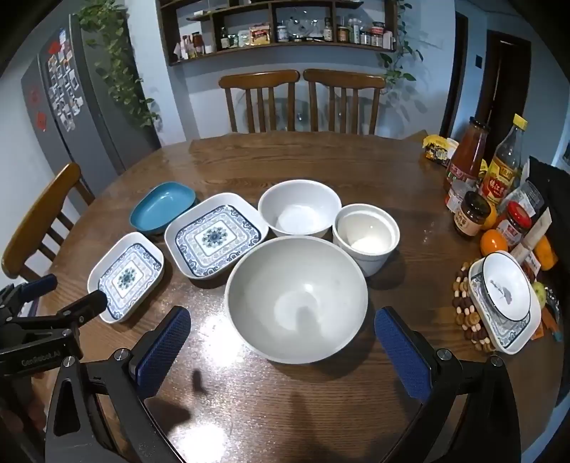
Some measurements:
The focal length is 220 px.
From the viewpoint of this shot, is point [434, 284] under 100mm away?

no

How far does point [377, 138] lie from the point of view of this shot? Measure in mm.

approx. 527mm

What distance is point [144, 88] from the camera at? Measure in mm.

approx. 905mm

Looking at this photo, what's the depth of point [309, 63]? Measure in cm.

approx. 92.3cm

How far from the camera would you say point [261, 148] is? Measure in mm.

approx. 506mm

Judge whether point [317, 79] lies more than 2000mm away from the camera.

no

